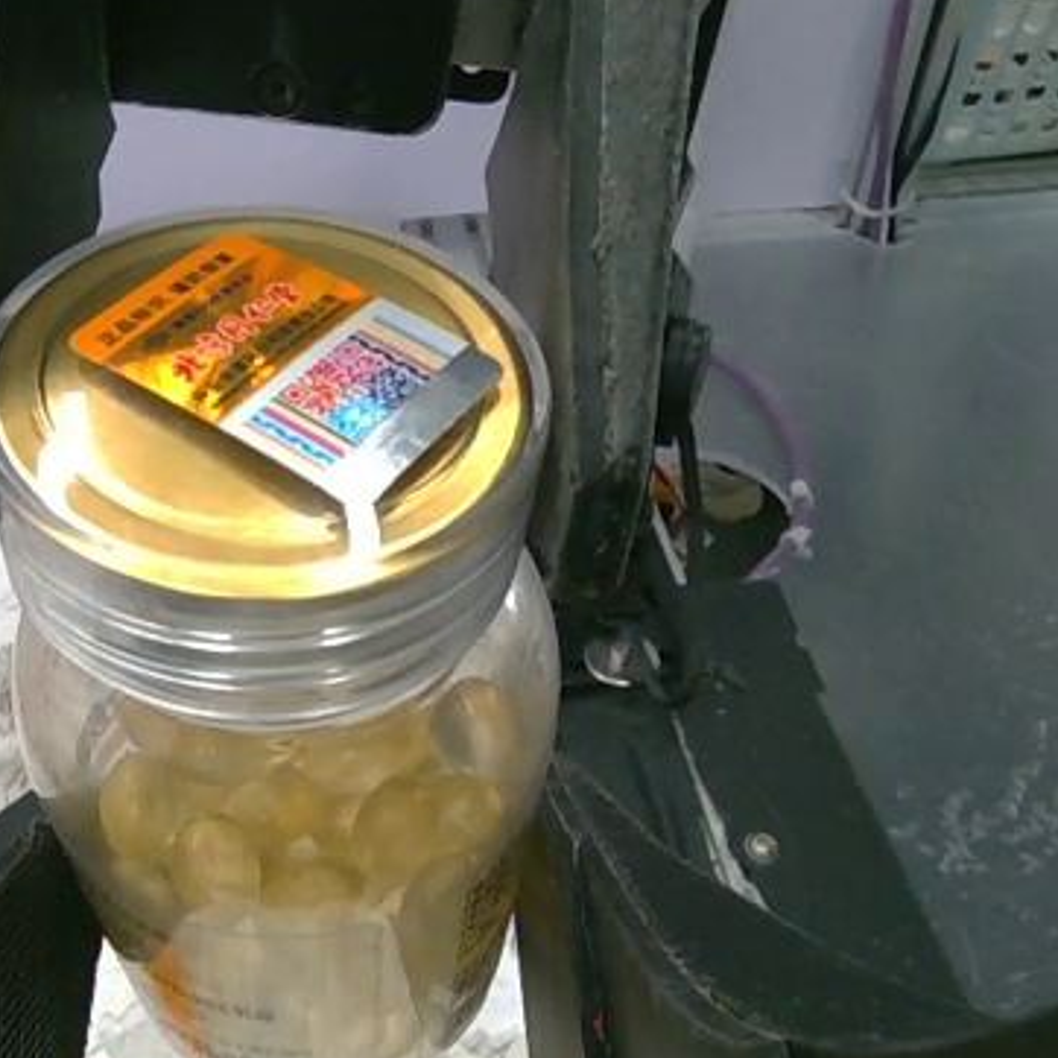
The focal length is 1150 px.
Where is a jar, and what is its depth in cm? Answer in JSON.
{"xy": [290, 682], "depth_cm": 7.5}
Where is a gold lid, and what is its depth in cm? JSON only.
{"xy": [135, 483], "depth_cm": 7.2}
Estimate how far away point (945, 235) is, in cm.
71.5
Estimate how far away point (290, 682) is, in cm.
7.5
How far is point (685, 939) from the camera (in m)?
0.086
